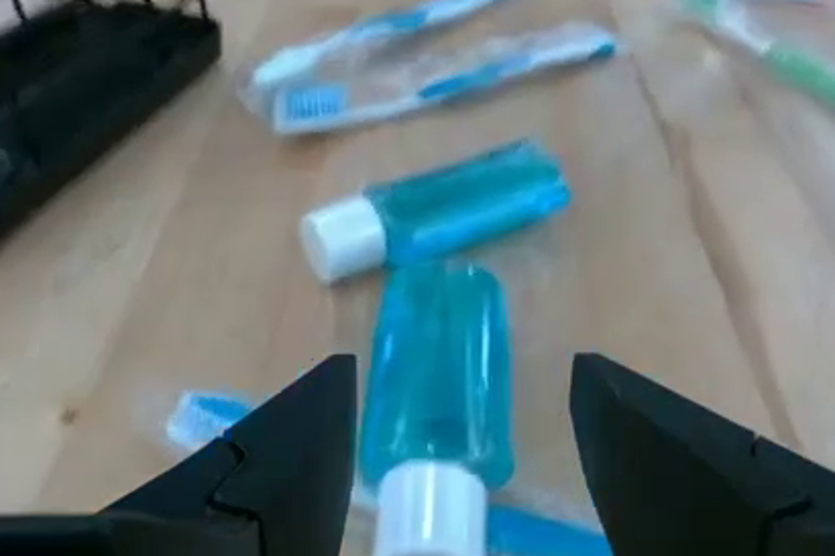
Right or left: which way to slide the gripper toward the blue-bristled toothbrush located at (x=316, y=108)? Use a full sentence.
Relative to the end effector, the blue-bristled toothbrush located at (x=316, y=108) falls on the left.
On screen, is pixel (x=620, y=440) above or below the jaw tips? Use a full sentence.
In the image, pixel (x=620, y=440) is below the jaw tips.
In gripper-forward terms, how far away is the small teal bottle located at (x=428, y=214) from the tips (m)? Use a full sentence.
The forward distance from the fingertips along the approach axis to the small teal bottle located at (x=428, y=214) is 0.106 m.
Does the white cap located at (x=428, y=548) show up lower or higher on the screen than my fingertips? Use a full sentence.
The white cap located at (x=428, y=548) is lower in the camera image.
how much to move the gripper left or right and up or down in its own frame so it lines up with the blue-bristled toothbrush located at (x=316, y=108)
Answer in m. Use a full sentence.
The in-plane displacement from the gripper axis to the blue-bristled toothbrush located at (x=316, y=108) amounts to 0.044 m to the left and 0.023 m up.
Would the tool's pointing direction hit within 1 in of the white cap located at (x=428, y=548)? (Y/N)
N
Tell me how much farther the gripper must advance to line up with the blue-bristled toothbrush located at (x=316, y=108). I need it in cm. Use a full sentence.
The blue-bristled toothbrush located at (x=316, y=108) lies ahead of the gripper tips, along the gripper axis, by 17.1 cm.
